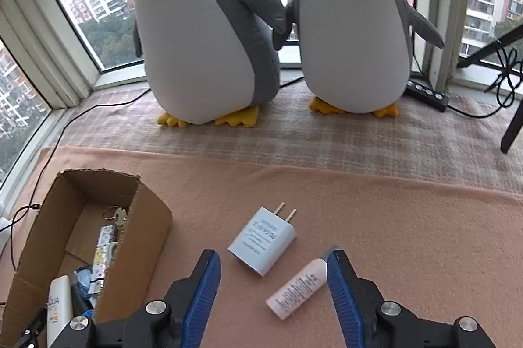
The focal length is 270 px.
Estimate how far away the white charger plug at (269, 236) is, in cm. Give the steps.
True span ~ 3.8 cm
Opposite edges: (249, 220), (285, 248)
Span in pixels = sqrt((285 - 249)**2 + (248 - 220)**2) = 46 px
Distance = focal length * true span / span in pixels = 270 * 3.8 / 46 = 22.3 cm
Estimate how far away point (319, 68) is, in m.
0.260
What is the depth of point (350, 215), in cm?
23.2
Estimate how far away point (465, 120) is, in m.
0.263
